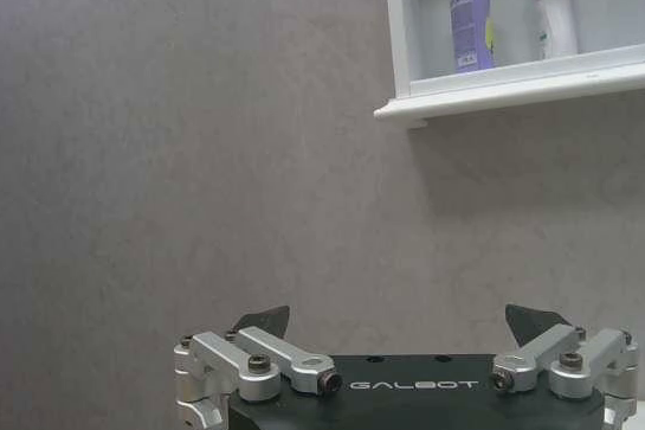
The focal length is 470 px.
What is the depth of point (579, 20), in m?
0.540
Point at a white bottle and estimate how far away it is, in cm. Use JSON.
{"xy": [558, 38], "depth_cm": 51.0}
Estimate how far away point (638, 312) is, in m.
0.549
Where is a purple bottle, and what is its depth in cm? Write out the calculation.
Location: (471, 24)
Edge pixels: (452, 20), (489, 16)
Apparent size = √((489 − 452)² + (20 − 16)²) = 37 px
Physical size ≈ 3.9 cm
Depth = focal length × physical size ÷ apparent size = 470 × 3.9 ÷ 37 = 49.5 cm
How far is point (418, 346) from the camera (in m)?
0.650
